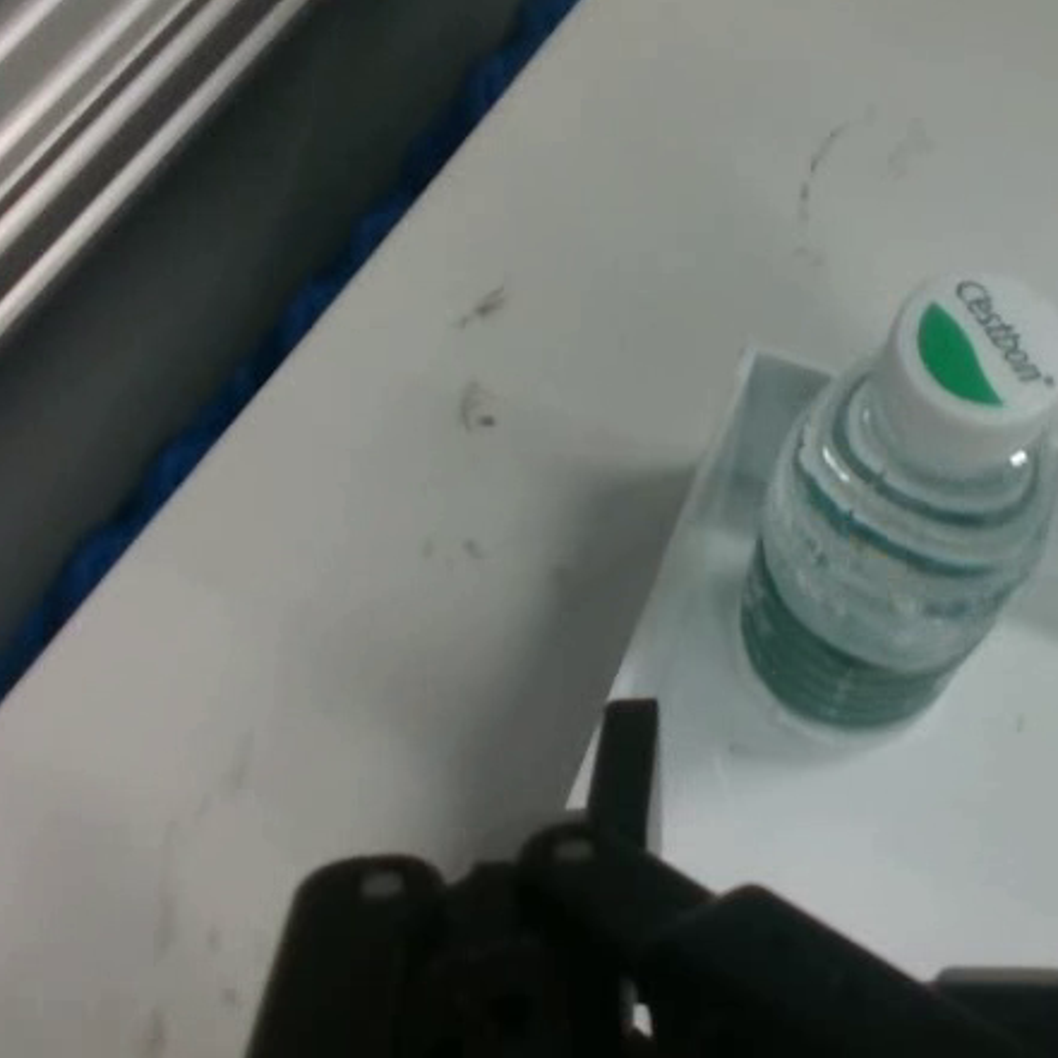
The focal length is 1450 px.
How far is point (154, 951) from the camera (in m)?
0.38
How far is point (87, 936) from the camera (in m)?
0.38
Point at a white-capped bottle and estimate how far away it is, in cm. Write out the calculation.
Pixel: (912, 488)
Endpoints: (801, 418), (1023, 582)
Size in pixels = √((1023 − 801)² + (582 − 418)²) = 276 px
Physical size ≈ 5.9 cm
Depth = focal length × physical size / size in pixels = 1450 × 5.9 / 276 = 31.0 cm
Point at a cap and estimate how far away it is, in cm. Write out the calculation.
Pixel: (970, 373)
Endpoints: (928, 466), (1013, 280)
Size in pixels = √((1013 − 928)² + (466 − 280)²) = 205 px
Physical size ≈ 3.8 cm
Depth = focal length × physical size / size in pixels = 1450 × 3.8 / 205 = 26.9 cm
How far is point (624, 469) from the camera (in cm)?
45.6
